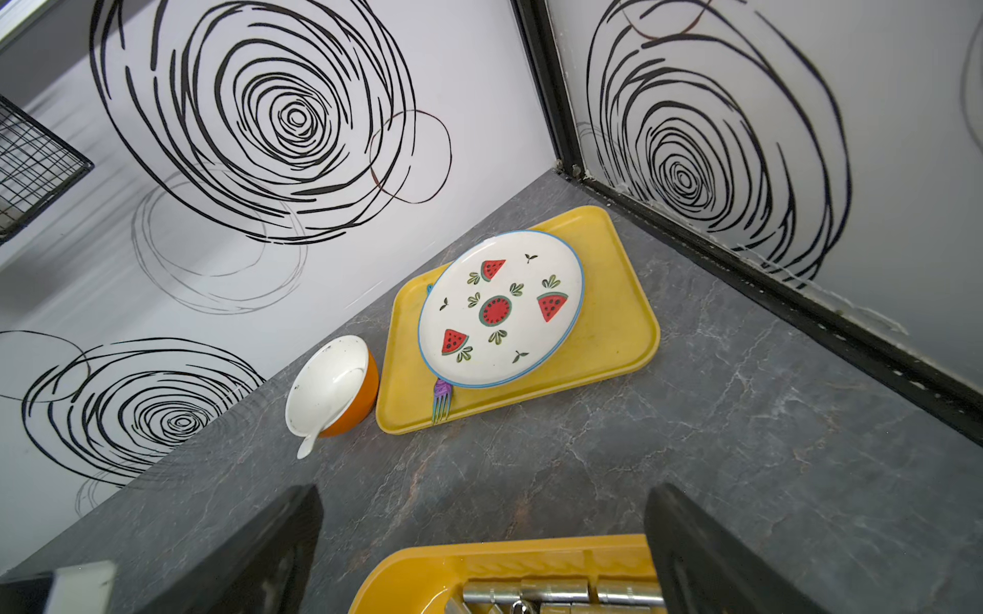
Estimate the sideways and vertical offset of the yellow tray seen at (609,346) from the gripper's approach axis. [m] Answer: Aligning the claw with the yellow tray seen at (609,346) in the end effector's frame takes 0.118 meters right and 0.088 meters down.
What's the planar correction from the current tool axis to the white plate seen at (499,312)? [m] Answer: Aligning the claw with the white plate seen at (499,312) in the end effector's frame takes 0.019 meters right and 0.096 meters down.
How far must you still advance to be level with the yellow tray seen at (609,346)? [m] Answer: Around 0.211 meters to go.
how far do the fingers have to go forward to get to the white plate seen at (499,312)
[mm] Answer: The white plate seen at (499,312) is 291 millimeters ahead.
